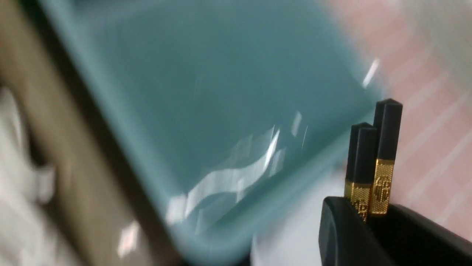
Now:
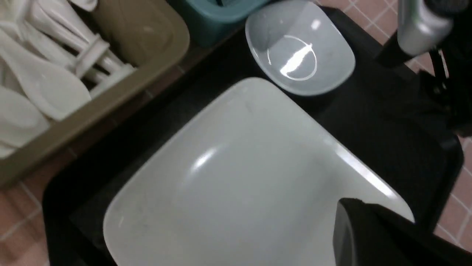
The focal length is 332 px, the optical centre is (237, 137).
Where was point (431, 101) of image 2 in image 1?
moved
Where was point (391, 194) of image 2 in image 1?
out of view
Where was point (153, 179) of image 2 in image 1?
out of view
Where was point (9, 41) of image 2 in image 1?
out of view
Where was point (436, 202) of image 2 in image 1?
out of view
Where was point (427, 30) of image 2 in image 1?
moved
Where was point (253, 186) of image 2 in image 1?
out of view
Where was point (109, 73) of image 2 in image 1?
out of view
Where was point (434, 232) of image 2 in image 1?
out of view
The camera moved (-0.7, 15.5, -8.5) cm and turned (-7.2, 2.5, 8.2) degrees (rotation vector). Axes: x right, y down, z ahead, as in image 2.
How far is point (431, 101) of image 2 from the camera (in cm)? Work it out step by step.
Same point in image 1: it moved, so can't triangulate
Estimated depth ≈ 26.9 cm
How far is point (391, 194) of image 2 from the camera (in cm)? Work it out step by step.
Same point in image 1: out of view, so can't triangulate
Estimated depth ≈ 35.0 cm
